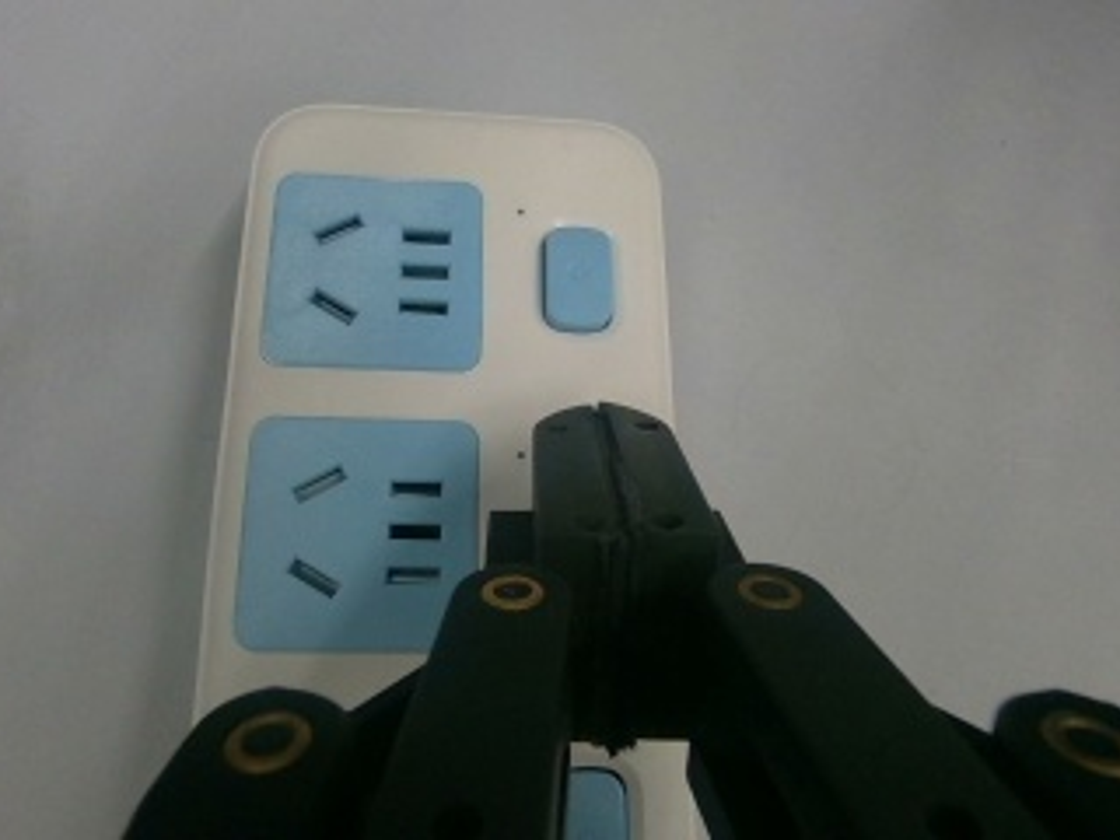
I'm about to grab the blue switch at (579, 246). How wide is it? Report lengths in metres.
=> Around 0.012 metres across.
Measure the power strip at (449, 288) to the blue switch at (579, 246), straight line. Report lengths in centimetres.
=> Best guess: 2.3 centimetres.
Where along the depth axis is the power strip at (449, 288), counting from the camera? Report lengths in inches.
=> The depth is 5.0 inches.
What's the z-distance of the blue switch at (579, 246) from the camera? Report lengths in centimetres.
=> Its depth is about 13.0 centimetres.
